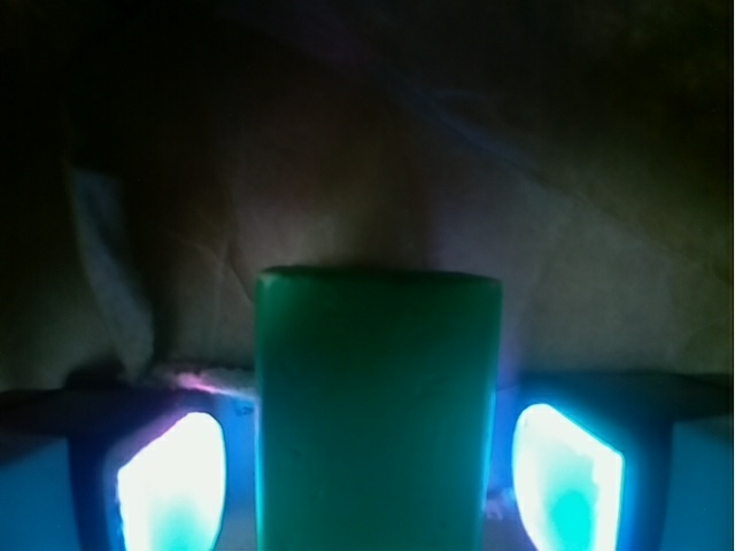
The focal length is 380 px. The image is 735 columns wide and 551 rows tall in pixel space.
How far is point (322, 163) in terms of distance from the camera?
81 mm

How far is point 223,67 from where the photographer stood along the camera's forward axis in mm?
80

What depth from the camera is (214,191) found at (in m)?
0.08

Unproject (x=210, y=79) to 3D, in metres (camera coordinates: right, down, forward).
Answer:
(-0.030, -0.044, 0.080)

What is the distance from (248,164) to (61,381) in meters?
0.06

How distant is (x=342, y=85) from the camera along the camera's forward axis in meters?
0.08

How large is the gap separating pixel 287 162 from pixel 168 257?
0.03 m

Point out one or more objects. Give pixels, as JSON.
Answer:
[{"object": "green block", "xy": [377, 413]}]

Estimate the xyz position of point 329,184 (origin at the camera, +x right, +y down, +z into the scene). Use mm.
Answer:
(-4, -21, 81)

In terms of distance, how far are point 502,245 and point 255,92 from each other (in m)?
0.06

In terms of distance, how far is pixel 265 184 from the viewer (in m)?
0.08

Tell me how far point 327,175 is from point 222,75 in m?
0.03

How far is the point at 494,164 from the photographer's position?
3.24 inches

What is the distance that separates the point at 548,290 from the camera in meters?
0.08

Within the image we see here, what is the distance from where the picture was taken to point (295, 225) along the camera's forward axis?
8.1 centimetres
